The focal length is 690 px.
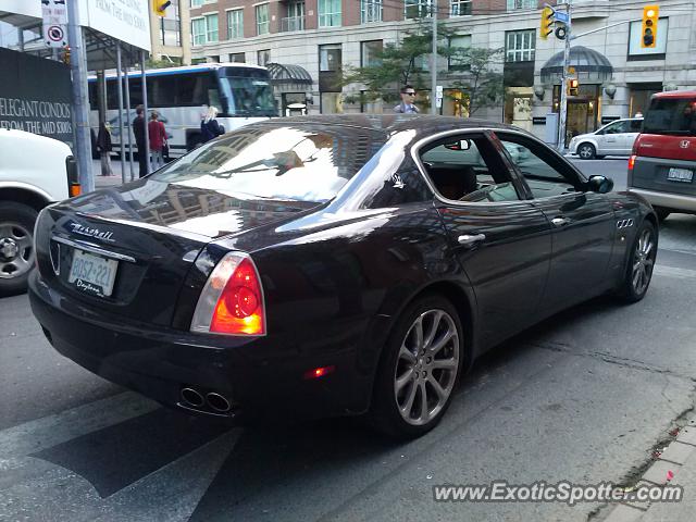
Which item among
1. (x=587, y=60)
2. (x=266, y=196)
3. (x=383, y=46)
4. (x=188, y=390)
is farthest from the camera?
(x=383, y=46)

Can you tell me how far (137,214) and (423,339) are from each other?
151 cm

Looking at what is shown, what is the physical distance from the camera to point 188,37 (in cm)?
5631

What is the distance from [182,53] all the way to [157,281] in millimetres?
57720

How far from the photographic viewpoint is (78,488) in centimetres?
299

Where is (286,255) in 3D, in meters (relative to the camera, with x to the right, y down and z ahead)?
(-0.25, -0.02, 2.82)

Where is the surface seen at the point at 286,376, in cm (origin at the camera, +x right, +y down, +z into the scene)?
(-25, 47, 278)

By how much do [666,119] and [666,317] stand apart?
16.6 feet

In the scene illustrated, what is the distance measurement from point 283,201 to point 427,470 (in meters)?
1.44

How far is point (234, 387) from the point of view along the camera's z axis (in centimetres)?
267

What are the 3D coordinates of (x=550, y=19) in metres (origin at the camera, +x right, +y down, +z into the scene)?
(8.63, -10.30, 29.25)

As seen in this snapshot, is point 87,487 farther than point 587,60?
No

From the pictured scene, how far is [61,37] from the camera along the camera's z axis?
9266 mm

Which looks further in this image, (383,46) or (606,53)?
(383,46)

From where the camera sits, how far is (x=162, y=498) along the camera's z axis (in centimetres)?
292

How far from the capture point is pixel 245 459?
3.28 m

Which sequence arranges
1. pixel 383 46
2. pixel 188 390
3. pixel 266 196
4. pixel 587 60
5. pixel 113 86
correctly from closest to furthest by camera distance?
pixel 188 390 → pixel 266 196 → pixel 113 86 → pixel 587 60 → pixel 383 46

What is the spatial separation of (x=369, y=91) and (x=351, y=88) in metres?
3.83

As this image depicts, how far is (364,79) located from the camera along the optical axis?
44094 mm

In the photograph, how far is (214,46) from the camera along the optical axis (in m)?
56.7

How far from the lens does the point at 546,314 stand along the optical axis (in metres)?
4.62

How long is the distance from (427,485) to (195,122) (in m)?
23.7

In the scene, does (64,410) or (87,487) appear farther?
(64,410)
